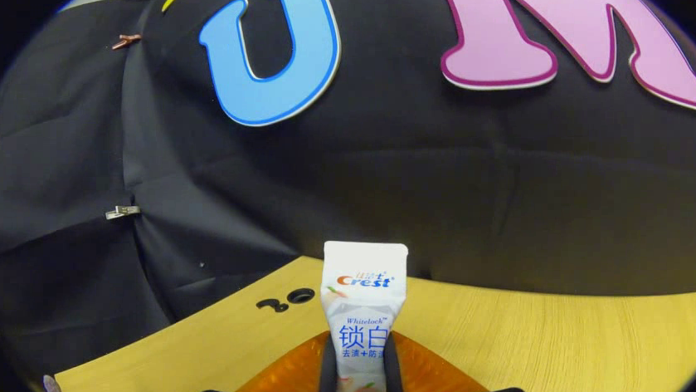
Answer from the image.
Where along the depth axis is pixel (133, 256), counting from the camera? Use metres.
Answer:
That's 0.613m.
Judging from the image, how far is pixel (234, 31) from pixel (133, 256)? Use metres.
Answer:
About 0.758m.
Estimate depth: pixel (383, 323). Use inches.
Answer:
4.7in.
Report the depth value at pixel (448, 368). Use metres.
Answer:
Its depth is about 0.086m.
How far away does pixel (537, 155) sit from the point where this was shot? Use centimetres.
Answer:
Estimated at 23.1cm.
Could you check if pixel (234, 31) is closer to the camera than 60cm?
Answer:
Yes.
